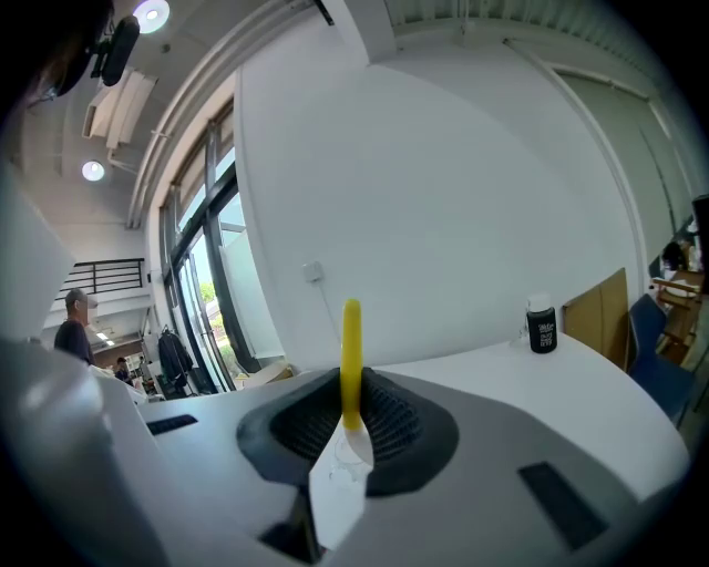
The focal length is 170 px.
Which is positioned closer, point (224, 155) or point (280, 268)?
point (280, 268)

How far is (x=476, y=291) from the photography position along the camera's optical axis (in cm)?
55.7

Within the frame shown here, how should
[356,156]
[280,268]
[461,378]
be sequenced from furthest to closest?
1. [280,268]
2. [356,156]
3. [461,378]

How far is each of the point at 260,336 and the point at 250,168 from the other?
145.4 centimetres

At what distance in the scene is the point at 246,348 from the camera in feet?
5.191

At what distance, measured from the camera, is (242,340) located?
156.9cm

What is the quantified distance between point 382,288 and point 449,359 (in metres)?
0.373

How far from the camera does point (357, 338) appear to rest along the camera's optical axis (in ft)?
0.330

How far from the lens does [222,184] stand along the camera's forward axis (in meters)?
1.378

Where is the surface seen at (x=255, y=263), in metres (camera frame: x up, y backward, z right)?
(0.145, -0.925, -0.591)

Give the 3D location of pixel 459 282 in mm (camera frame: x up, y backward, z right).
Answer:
(16, -580, 407)

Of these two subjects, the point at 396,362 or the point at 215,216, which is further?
the point at 215,216

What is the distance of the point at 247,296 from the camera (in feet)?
4.977

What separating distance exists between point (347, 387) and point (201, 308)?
283.0 centimetres

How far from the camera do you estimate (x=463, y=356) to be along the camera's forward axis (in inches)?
19.33

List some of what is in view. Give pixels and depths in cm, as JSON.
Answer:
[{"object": "yellow brush", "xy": [351, 356], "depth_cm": 9.9}]

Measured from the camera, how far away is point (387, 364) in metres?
0.720

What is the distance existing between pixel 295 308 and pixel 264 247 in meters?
0.409
